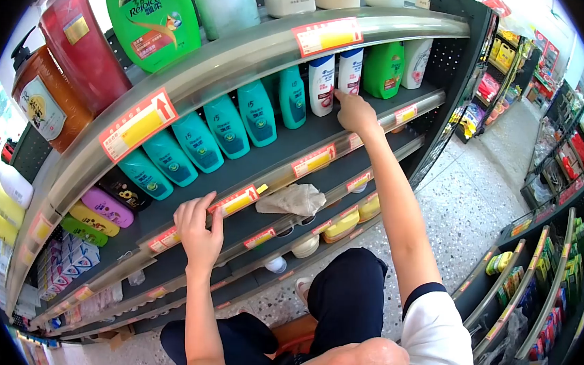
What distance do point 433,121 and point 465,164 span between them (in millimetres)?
1433

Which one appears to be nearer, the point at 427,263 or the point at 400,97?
the point at 427,263

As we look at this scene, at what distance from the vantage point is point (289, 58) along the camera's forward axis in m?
0.200

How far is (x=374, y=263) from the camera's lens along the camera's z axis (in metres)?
0.416

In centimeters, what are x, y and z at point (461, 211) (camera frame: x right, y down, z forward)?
(138.0, 23.3, 127.5)

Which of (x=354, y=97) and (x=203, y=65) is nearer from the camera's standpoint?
(x=203, y=65)

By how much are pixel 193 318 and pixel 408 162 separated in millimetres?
894

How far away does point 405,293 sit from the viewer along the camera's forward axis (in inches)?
9.98

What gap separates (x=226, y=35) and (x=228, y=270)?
0.826 metres

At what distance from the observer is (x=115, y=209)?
0.330 meters

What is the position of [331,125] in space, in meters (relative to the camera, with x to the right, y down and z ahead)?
(0.091, -0.132, 0.469)

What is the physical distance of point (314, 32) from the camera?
19.3cm

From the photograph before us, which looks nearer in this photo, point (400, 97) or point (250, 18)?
point (250, 18)

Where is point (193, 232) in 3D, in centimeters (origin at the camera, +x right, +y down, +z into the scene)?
(-15.2, 7.7, 29.2)

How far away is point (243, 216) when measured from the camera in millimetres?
612

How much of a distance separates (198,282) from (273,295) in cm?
100.5

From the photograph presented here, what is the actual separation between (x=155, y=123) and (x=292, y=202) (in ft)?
1.394

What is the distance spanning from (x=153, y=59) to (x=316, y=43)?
0.205m

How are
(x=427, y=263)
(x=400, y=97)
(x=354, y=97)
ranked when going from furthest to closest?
(x=400, y=97), (x=354, y=97), (x=427, y=263)

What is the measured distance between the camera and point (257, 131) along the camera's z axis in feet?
1.259

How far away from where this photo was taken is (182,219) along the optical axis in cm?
30.5

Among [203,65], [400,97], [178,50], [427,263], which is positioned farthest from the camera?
[400,97]

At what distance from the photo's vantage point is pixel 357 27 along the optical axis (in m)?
0.204
